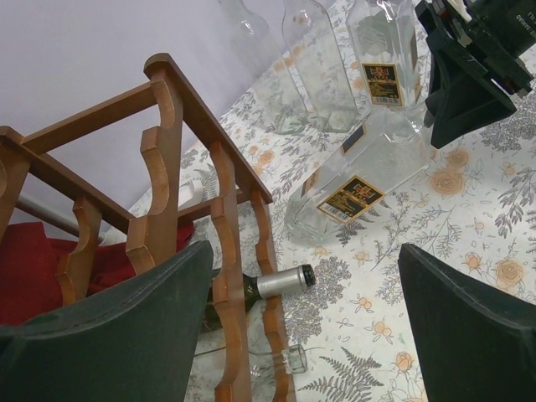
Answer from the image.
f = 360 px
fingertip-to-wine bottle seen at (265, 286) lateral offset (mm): 56 left
